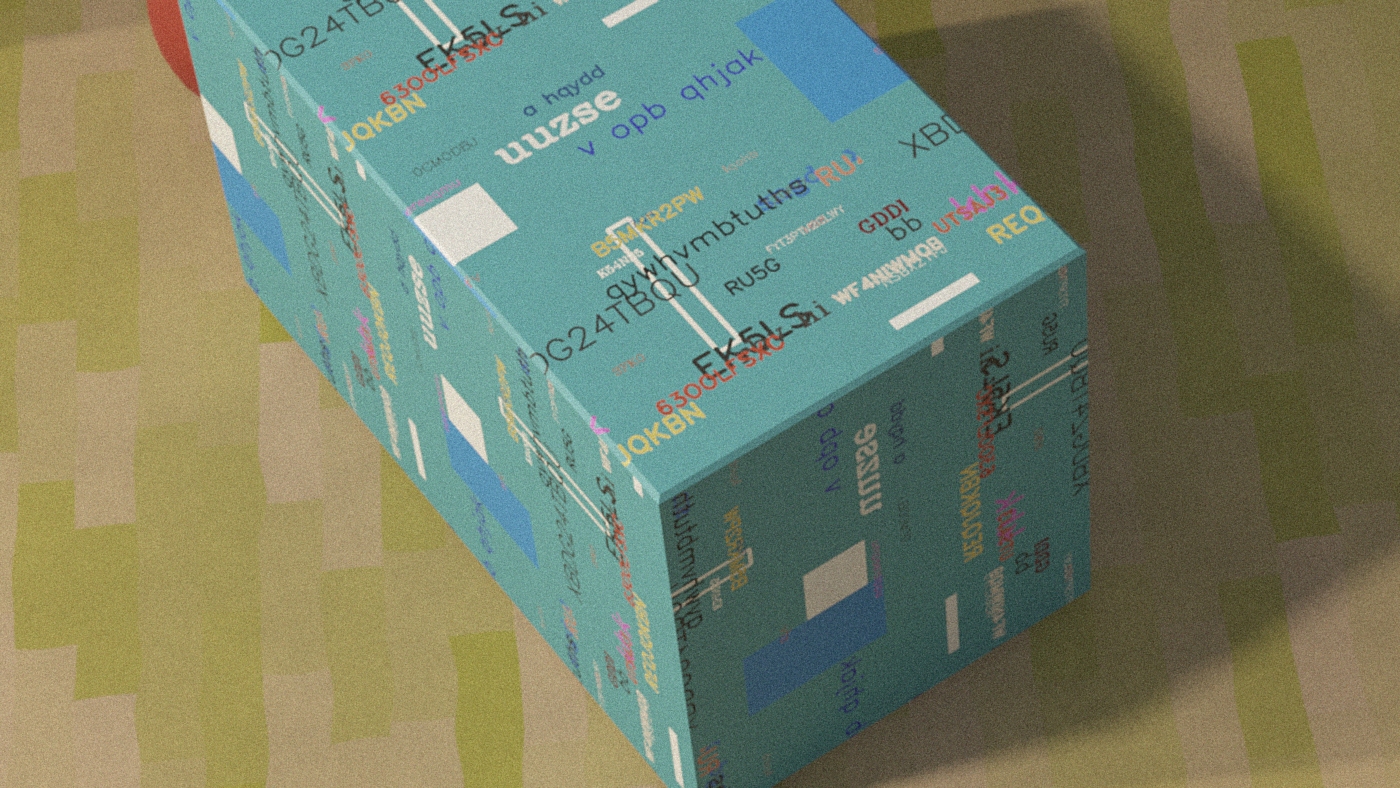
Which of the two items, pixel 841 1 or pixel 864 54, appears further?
pixel 841 1

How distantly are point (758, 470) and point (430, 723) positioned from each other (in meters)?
0.093

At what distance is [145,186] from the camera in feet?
2.459

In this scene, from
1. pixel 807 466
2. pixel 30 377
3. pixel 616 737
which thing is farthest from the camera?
pixel 30 377

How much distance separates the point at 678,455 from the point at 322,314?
11.4 centimetres

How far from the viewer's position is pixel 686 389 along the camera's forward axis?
61.2 cm

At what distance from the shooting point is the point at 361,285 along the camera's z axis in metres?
0.674

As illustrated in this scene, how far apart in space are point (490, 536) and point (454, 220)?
0.220 feet

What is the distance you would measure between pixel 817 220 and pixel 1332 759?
0.113 meters

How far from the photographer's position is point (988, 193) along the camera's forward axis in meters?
0.629

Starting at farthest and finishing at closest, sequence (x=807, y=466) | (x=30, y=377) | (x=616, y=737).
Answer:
(x=30, y=377)
(x=616, y=737)
(x=807, y=466)

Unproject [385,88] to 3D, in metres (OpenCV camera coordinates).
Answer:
(-0.045, -0.043, 0.650)

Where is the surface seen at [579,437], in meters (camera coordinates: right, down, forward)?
(-0.016, 0.006, 0.617)

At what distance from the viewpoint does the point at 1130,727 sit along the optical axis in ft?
2.197

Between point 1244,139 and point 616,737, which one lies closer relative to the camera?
point 616,737

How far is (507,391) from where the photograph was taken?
63.6 cm

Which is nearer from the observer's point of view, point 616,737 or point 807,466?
point 807,466

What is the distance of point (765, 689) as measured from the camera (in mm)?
648

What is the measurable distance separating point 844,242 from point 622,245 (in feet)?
0.100

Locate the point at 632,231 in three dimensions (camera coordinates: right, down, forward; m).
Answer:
(-0.009, -0.022, 0.630)

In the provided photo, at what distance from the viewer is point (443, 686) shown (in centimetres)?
68.3

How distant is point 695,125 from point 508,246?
0.033 m

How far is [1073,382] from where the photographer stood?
2.110 ft
